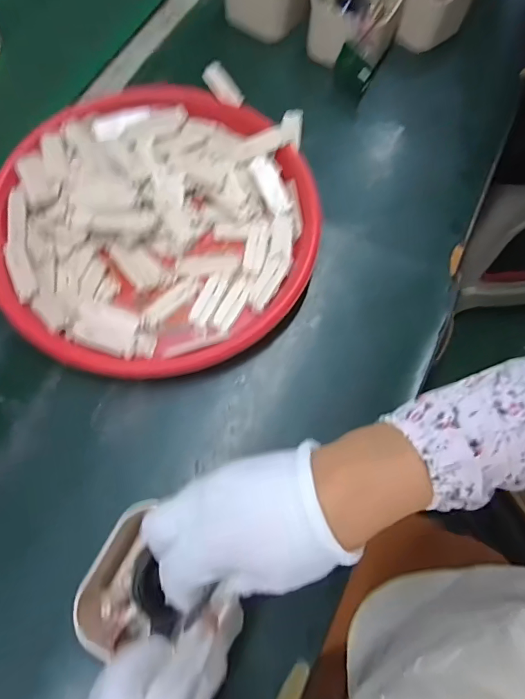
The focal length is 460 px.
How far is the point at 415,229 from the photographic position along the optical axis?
1.496ft

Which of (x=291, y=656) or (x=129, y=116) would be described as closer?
(x=291, y=656)

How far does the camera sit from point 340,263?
0.448 m

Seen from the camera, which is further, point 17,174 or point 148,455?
point 17,174

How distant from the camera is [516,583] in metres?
0.410

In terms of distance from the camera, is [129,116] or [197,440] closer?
[197,440]

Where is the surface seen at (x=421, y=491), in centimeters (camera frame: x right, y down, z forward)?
(8.2, 7.3, 24.0)

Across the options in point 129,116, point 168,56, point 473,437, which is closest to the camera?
point 473,437

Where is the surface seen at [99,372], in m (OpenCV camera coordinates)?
(-0.134, 0.018, 0.376)

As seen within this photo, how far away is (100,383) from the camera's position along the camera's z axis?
37.9cm

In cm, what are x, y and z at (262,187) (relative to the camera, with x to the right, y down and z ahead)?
(0.0, -15.6, 43.3)

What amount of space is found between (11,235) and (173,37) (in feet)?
1.018

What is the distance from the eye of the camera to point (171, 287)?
1.349 ft

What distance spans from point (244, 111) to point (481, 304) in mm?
843

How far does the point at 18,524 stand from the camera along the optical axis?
0.350 m

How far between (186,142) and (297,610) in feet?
1.384

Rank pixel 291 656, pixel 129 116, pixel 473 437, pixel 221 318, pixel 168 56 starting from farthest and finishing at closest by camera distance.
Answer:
pixel 168 56 → pixel 129 116 → pixel 221 318 → pixel 291 656 → pixel 473 437

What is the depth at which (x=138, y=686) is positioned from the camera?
9.99 inches

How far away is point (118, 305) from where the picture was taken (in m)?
0.400

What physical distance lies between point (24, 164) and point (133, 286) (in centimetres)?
15.5

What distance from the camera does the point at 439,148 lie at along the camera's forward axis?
49.1 cm

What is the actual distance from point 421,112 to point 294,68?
153 mm

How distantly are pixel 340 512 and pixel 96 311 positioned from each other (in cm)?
26.9
